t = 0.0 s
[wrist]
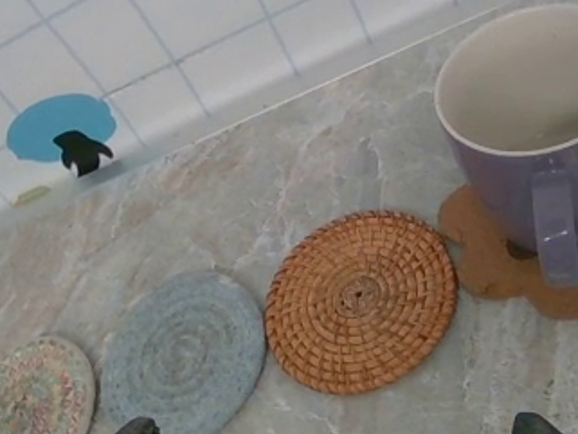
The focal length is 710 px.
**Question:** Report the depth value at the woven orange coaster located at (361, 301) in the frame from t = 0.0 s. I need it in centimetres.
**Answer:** about 37.0 cm

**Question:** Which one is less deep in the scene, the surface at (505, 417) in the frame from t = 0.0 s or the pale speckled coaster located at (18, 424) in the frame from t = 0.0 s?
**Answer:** the surface at (505, 417) in the frame from t = 0.0 s

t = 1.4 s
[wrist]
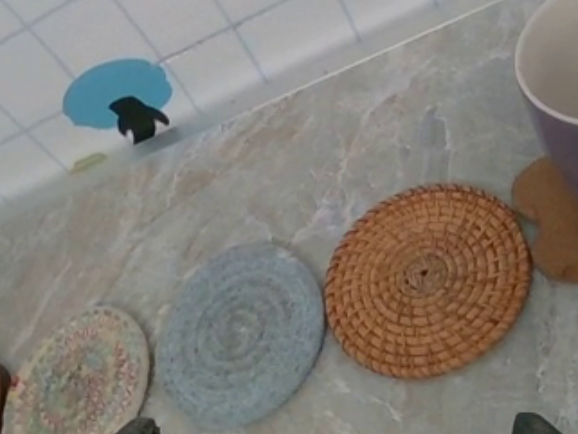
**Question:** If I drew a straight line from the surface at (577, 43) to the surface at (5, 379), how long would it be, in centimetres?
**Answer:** about 39.0 cm

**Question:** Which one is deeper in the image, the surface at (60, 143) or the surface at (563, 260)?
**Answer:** the surface at (60, 143)

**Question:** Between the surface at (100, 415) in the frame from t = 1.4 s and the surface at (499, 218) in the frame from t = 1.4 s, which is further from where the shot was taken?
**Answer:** the surface at (100, 415) in the frame from t = 1.4 s

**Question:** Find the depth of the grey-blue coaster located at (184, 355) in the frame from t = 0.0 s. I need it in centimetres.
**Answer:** about 40.0 cm

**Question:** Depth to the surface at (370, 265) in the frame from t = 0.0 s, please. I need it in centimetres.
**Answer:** about 38.1 cm

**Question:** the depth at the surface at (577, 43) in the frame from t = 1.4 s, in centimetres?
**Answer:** about 29.6 cm

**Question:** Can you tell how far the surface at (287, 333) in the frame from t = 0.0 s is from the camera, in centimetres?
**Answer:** about 37.9 cm

